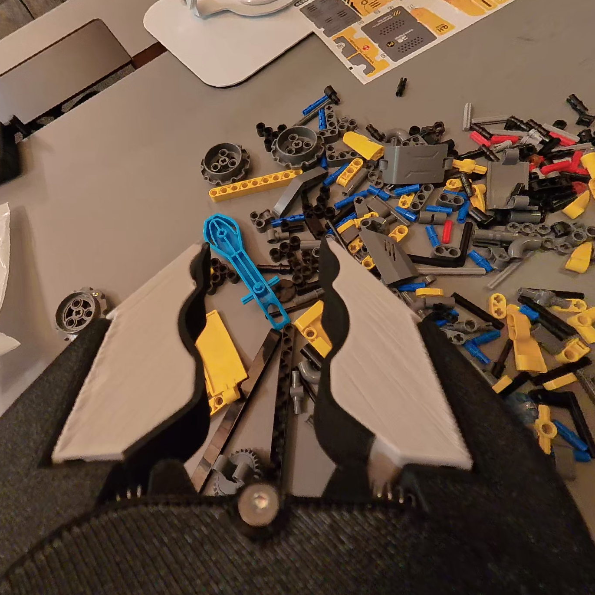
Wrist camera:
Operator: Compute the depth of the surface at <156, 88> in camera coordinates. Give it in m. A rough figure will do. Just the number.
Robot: 0.31
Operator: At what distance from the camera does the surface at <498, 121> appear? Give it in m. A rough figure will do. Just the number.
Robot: 0.26
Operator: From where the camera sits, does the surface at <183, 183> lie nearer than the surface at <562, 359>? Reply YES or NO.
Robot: NO
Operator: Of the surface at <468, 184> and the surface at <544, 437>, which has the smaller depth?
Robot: surface at <544, 437>
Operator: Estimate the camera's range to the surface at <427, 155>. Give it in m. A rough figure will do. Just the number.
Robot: 0.23
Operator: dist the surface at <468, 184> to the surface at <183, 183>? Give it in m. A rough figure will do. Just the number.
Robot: 0.21
